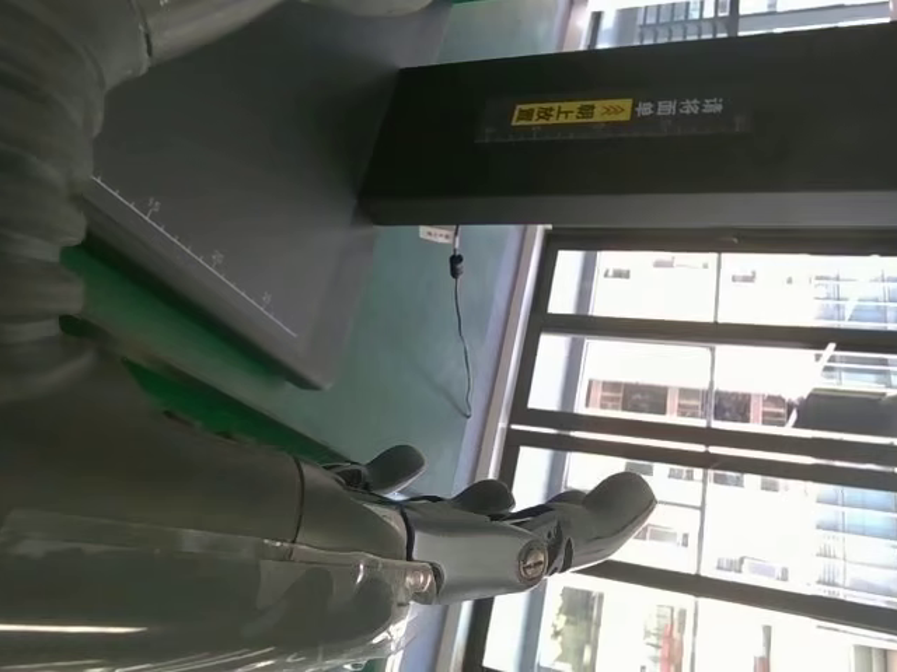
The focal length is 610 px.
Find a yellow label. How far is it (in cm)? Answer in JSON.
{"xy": [576, 111], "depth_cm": 45.9}
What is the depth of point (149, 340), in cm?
33.8
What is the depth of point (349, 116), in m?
0.465
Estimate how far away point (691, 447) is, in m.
2.860
